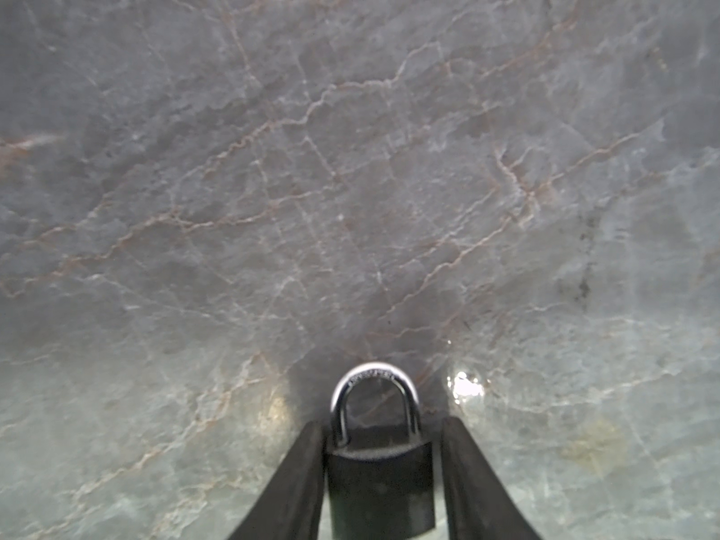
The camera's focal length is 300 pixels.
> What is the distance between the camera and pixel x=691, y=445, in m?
I'd say 0.10 metres.
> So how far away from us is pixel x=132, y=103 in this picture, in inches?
Close to 3 inches.
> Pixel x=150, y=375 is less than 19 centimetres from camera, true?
yes
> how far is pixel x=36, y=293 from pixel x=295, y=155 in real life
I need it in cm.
Straight line: 9 centimetres.
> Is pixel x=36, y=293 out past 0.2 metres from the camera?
no
